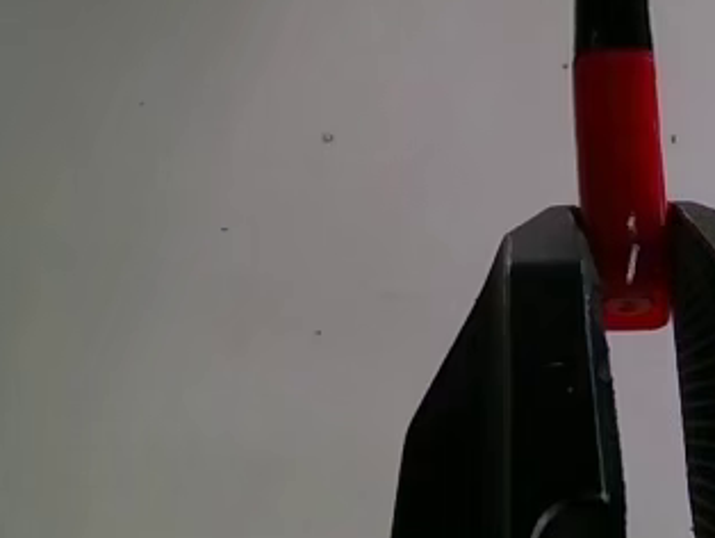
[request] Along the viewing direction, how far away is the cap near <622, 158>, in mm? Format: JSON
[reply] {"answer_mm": 95}
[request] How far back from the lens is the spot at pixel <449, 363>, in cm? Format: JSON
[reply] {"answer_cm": 7.3}
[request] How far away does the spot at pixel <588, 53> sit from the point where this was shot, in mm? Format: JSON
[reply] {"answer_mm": 100}
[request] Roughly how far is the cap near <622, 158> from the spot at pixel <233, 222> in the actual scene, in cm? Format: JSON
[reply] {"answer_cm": 8.7}
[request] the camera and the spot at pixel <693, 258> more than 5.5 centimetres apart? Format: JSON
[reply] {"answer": true}
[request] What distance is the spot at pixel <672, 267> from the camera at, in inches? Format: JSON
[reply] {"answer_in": 3.6}
